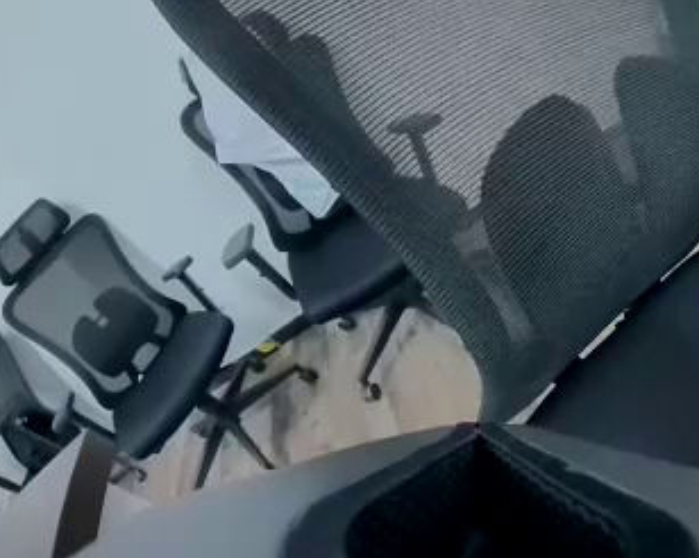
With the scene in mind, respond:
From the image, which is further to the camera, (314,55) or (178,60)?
(178,60)

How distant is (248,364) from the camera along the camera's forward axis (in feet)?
5.369

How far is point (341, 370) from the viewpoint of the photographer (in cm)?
130.6

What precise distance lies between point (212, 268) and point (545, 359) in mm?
1392

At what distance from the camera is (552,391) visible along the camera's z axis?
35.7cm

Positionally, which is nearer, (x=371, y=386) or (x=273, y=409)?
(x=371, y=386)

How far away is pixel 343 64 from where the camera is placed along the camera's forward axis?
8.00 inches

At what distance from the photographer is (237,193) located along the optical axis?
51.77 inches

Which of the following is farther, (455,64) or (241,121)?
(241,121)

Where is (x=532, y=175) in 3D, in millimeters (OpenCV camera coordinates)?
(134, -80, 227)

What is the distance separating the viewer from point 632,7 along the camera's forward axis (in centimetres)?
18.5

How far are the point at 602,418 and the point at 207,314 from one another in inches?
46.08

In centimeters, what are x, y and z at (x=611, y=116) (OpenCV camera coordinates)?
(21.3, -14.2, 21.5)

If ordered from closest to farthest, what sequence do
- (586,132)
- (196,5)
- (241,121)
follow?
1. (196,5)
2. (586,132)
3. (241,121)

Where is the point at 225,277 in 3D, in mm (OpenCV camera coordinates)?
(-510, -2, 1482)

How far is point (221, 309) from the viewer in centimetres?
155.0

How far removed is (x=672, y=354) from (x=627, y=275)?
0.127 meters

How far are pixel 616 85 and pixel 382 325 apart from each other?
98.9 cm

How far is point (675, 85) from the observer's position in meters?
0.201

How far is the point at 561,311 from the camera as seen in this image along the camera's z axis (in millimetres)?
262

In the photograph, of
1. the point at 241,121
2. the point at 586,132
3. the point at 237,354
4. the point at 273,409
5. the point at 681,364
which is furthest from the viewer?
the point at 237,354

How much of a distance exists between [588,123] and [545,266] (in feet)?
0.422

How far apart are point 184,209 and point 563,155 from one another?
53.34 inches
